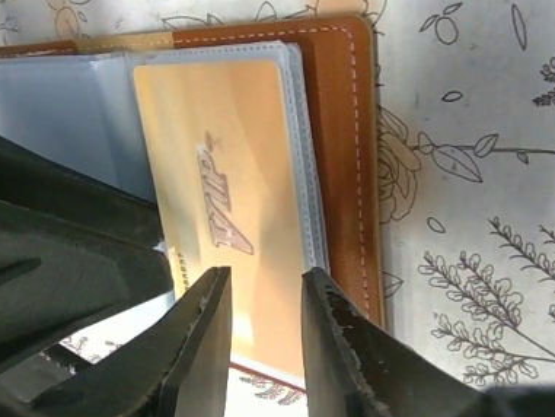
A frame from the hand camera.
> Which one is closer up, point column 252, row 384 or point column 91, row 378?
point column 91, row 378
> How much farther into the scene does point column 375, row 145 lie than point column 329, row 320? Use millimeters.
40mm
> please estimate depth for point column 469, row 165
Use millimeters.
134mm
